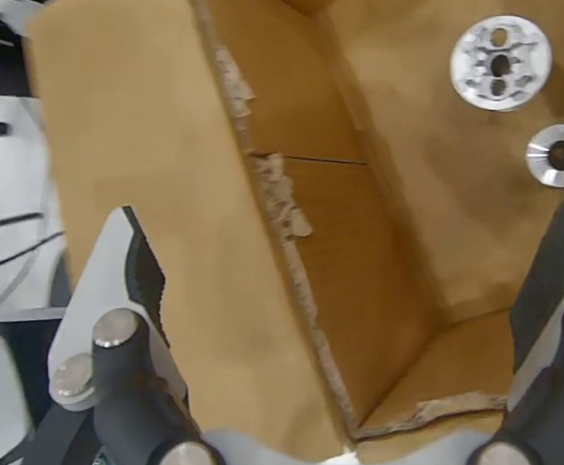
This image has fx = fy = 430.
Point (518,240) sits 11 inches from the camera.
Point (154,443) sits 3 inches from the camera.
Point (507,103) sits 10 inches from the camera.
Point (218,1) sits 10 inches from the camera.
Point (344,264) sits 10 inches from the camera.
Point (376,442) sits 8 inches from the camera.
